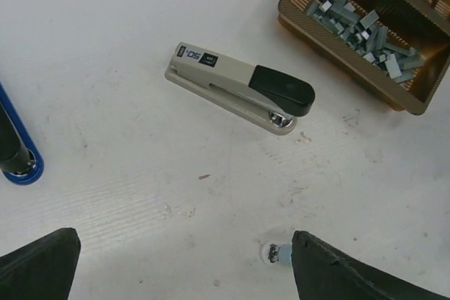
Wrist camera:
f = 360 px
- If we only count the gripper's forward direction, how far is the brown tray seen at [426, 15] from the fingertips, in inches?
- 13.4 inches
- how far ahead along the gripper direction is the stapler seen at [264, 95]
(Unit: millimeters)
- 218 millimeters
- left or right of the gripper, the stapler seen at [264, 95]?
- right
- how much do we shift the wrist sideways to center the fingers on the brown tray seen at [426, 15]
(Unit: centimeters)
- 26.5 centimeters to the right
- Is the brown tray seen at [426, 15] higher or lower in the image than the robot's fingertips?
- higher
